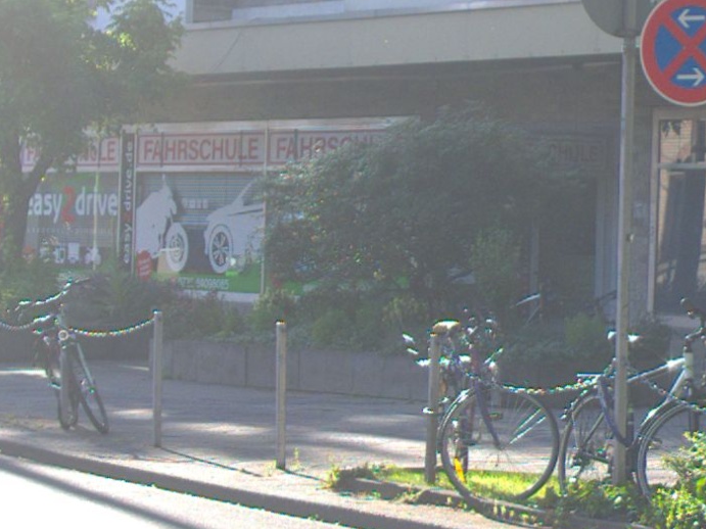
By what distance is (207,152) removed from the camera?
1908 inches

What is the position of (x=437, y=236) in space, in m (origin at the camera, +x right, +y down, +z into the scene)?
(0.81, -0.27, 33.43)

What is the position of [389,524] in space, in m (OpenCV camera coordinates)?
(0.21, 1.43, 19.46)

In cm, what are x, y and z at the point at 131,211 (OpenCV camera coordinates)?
(-322, -76, 5092)

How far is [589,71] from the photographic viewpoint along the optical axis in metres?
40.6

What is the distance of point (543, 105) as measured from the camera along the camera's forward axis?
41.4 m

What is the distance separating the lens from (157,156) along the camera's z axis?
4984 centimetres

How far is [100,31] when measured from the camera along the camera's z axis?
138 feet

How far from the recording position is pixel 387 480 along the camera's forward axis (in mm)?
20695

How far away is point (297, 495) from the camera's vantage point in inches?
820

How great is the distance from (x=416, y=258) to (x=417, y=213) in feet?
1.38

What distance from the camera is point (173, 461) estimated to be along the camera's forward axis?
2325cm

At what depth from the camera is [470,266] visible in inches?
1378
